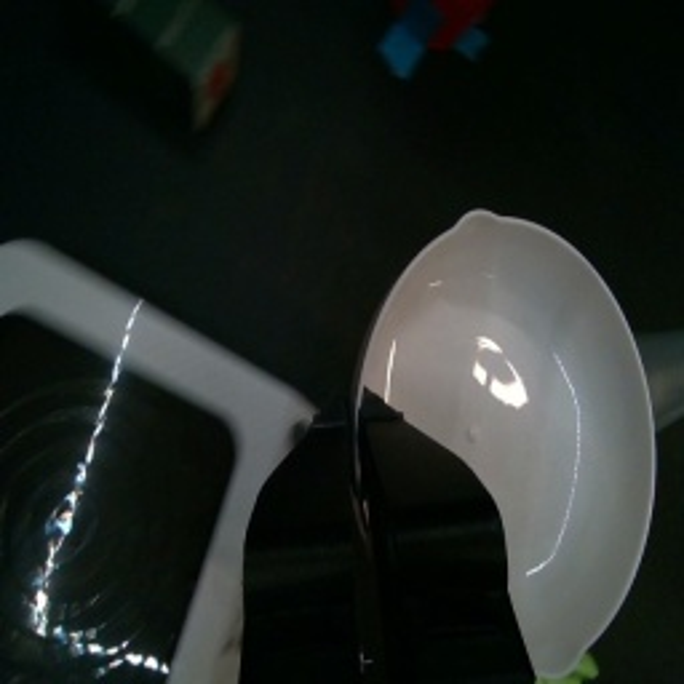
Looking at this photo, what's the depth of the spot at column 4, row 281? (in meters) Roughly 0.190 m.
